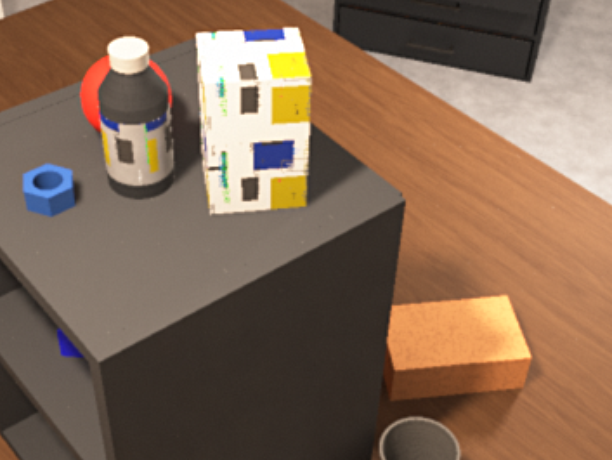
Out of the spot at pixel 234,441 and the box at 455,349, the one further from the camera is the box at 455,349.
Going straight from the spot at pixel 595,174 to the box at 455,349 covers 1.6 m.
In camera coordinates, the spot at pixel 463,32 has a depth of 2.9 m.
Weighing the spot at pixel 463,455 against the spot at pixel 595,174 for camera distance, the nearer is the spot at pixel 463,455.
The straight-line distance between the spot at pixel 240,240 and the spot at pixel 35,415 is 0.5 m.
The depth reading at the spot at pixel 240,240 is 0.8 m.
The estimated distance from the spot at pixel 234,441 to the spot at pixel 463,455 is 0.4 m.
